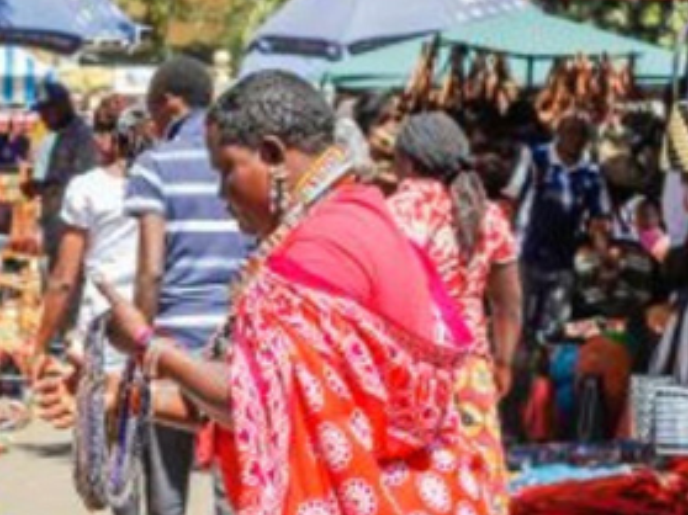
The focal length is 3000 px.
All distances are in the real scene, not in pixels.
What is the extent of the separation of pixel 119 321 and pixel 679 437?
595 centimetres

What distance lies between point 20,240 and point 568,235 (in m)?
16.6

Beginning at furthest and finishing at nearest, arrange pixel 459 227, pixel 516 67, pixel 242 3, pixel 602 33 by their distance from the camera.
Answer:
1. pixel 242 3
2. pixel 516 67
3. pixel 602 33
4. pixel 459 227

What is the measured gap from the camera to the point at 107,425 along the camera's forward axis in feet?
23.1

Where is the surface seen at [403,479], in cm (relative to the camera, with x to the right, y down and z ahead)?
(10, 38, 511)

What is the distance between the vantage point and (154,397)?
19.3ft

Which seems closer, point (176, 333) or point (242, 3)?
point (176, 333)

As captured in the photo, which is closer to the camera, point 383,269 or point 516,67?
point 383,269

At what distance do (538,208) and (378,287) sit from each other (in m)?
12.5

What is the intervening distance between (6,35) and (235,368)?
12559 millimetres

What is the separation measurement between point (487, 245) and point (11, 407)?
31.7ft

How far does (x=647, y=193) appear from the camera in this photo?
17679 millimetres

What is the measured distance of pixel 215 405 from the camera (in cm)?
542

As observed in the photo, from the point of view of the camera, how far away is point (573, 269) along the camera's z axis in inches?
679

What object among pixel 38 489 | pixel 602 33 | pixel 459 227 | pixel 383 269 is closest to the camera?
pixel 383 269

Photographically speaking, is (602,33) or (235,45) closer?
(602,33)

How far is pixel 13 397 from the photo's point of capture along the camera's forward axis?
2036 cm

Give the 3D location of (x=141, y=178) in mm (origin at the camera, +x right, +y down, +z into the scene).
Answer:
(-679, -266, 10072)

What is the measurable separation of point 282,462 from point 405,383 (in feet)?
0.82

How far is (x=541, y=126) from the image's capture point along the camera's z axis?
60.2ft

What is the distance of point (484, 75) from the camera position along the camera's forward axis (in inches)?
738

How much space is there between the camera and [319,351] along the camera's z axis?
16.7 feet

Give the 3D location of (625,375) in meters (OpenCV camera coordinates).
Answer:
(1.54, 0.65, 16.55)
